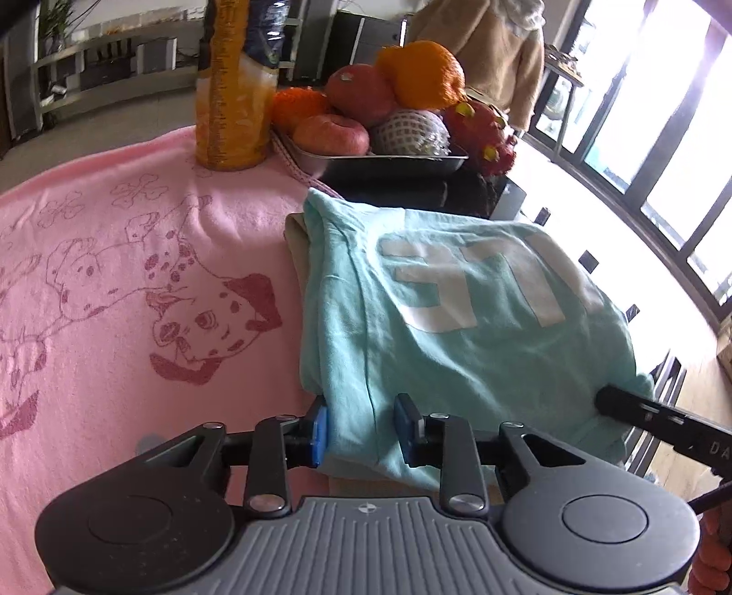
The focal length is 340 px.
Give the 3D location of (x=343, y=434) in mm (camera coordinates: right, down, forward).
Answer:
(-10, 46, 137)

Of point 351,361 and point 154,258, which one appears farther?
point 154,258

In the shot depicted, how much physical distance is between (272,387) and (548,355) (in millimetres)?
162

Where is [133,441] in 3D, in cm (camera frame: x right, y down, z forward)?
(-12.9, 6.4, 14.6)

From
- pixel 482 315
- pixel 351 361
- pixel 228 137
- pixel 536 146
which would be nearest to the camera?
pixel 351 361

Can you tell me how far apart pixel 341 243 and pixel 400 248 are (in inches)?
1.56

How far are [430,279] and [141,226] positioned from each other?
24.7 centimetres

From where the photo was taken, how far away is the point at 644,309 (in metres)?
1.228

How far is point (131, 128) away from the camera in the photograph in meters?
1.107

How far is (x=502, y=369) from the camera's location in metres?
0.173

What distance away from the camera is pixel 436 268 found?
7.97 inches

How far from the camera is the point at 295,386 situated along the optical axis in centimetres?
19.5

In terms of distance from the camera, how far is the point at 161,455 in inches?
2.84

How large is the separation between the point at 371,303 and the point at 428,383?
0.162ft

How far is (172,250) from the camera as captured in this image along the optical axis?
23.5cm

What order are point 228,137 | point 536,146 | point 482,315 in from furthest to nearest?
point 536,146 > point 228,137 > point 482,315

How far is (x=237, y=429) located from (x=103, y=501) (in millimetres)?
125

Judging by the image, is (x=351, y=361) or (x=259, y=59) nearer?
(x=351, y=361)

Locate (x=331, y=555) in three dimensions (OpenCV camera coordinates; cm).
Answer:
(-0.6, 3.9, 4.7)

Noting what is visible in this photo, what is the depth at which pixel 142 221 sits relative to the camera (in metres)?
0.246

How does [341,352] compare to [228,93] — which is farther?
[228,93]

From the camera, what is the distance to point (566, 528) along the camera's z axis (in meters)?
0.048

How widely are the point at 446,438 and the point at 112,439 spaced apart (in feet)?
0.577
